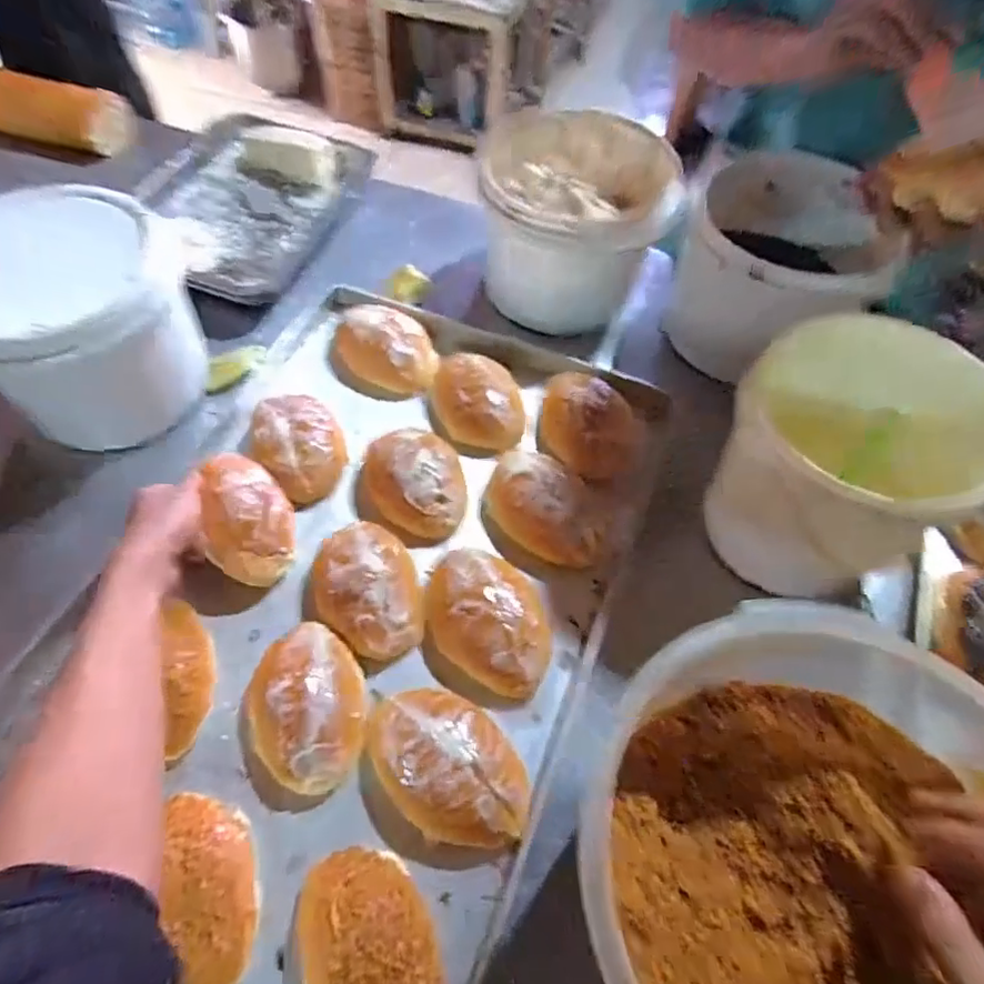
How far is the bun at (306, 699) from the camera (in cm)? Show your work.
Edges: (307, 622), (307, 798)
Real span: about 14.6 cm
Span in pixels = 798 - 622 = 176 px
Focal length: about 630 px
Distance = focal length * real span / span in pixels = 630 * 14.6 / 176 = 52.3 cm
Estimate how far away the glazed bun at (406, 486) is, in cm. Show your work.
Edges: (414, 428), (414, 538)
Real span: about 11.2 cm
Span in pixels = 538 - 428 = 110 px
Distance = focal length * real span / span in pixels = 630 * 11.2 / 110 = 64.1 cm
